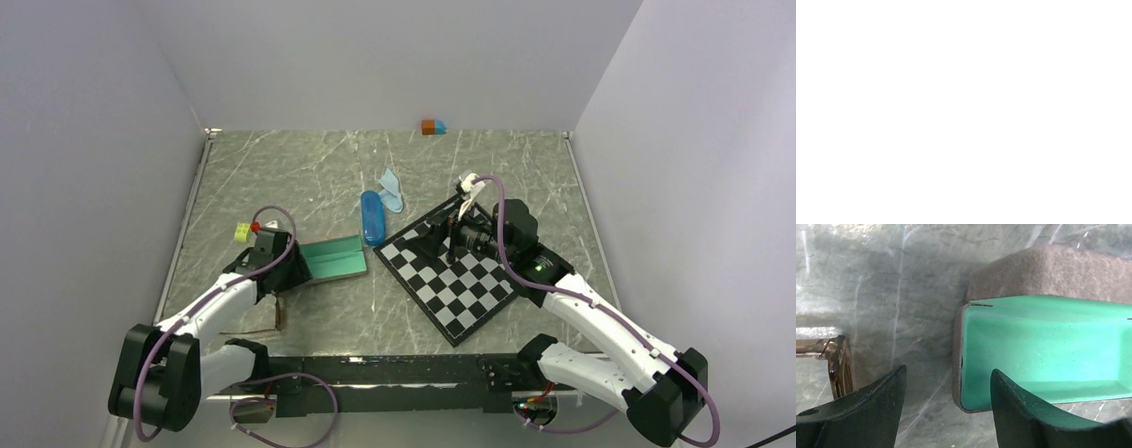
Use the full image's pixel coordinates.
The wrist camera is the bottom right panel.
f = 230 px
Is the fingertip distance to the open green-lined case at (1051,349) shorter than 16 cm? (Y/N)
Y.

